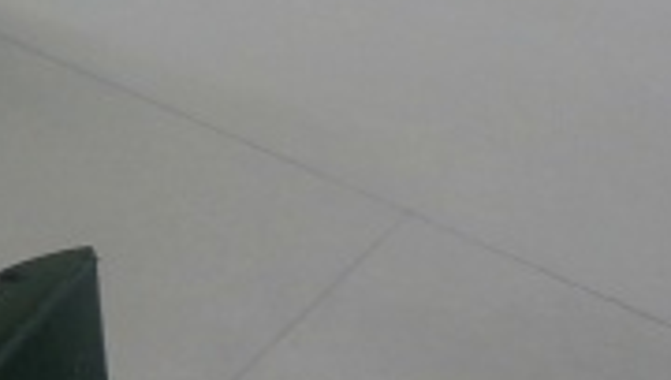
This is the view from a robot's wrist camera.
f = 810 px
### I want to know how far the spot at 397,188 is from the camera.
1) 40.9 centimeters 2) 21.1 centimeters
2

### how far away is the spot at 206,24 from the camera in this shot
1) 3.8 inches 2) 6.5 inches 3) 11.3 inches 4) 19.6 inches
3

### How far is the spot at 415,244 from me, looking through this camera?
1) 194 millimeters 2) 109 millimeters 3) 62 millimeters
1

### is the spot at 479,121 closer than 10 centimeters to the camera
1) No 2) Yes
1

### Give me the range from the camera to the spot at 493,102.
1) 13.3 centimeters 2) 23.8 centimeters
2

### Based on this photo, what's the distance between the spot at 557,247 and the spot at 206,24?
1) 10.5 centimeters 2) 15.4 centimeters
2

